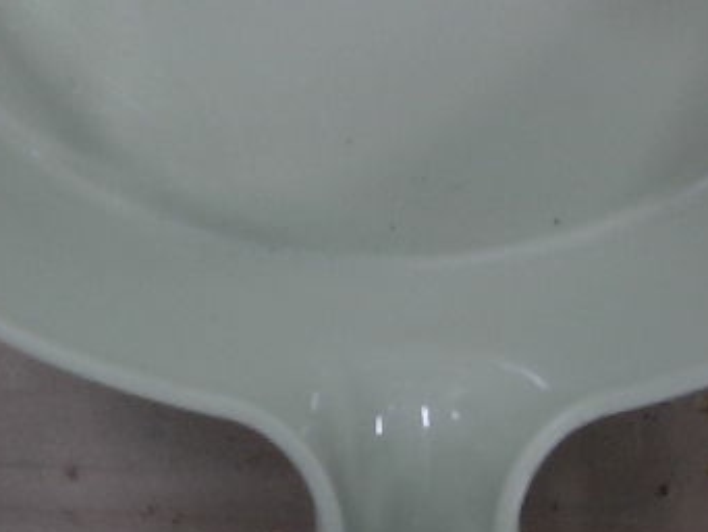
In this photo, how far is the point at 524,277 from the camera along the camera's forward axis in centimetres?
18.0

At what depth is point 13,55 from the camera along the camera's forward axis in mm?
186

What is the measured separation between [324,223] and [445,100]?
0.111 ft

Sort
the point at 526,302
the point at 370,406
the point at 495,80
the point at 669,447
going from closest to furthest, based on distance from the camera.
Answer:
1. the point at 370,406
2. the point at 526,302
3. the point at 495,80
4. the point at 669,447

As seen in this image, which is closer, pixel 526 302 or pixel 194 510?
pixel 526 302

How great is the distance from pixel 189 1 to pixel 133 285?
6.1 centimetres

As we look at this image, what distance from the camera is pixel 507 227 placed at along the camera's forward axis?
192mm

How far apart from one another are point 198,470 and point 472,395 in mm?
88

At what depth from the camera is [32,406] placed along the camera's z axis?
0.699 ft

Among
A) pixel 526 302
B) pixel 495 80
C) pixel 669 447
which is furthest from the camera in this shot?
pixel 669 447

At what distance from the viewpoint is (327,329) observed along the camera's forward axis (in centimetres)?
16.5

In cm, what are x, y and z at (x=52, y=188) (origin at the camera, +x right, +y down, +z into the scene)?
(-5.6, -1.4, 18.0)

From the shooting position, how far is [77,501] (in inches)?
8.53

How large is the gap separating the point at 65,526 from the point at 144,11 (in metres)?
0.12

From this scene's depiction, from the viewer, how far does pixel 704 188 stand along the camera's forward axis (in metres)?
0.18

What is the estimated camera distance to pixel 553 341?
15.9 centimetres

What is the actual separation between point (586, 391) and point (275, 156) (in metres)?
0.08

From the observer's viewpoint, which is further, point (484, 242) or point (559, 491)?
point (559, 491)

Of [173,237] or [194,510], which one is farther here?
[194,510]

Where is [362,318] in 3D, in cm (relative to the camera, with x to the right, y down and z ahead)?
(0.1, 0.9, 16.9)

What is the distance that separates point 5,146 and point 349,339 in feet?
0.25

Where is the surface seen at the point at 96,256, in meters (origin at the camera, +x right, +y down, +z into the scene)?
(-0.045, -0.002, 0.168)

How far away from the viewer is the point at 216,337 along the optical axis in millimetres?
158
